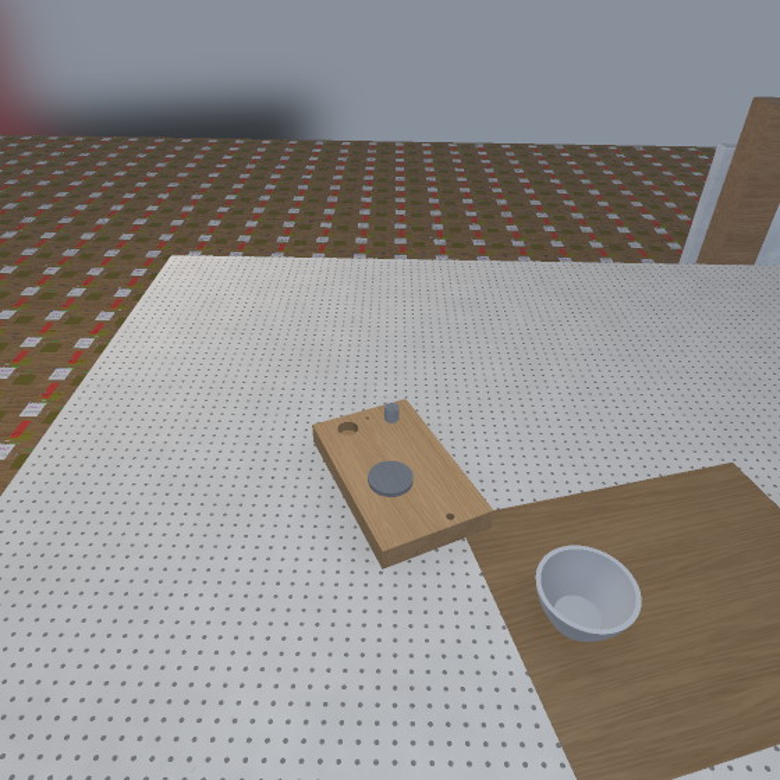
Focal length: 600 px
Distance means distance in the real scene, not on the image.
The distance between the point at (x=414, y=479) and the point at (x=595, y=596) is 8.5 inches.
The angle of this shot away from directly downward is 53 deg.
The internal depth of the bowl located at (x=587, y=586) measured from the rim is 1.8 inches.
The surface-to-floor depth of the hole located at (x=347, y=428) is 0.5 inches.
